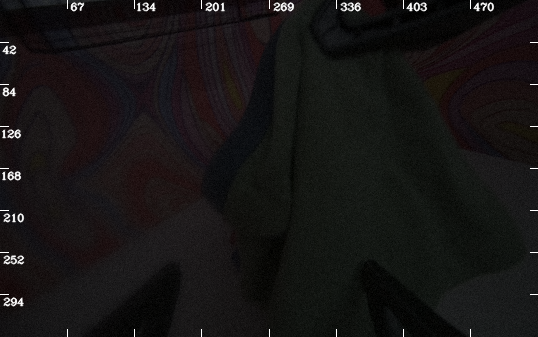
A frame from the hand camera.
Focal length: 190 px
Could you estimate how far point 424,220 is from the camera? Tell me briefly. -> Point 424,220 sits about 10.2 cm away.
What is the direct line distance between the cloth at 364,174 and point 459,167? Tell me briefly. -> Looks like 5.2 cm.
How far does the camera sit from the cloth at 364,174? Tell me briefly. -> Its depth is about 9.1 cm.
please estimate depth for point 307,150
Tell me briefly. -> It's roughly 7.7 cm from the lens.
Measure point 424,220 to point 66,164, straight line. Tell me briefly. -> Approximately 58.6 cm.
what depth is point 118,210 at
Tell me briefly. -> 46.9 cm or so.
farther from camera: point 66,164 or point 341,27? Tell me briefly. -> I'd go with point 66,164.
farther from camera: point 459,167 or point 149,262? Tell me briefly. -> point 149,262
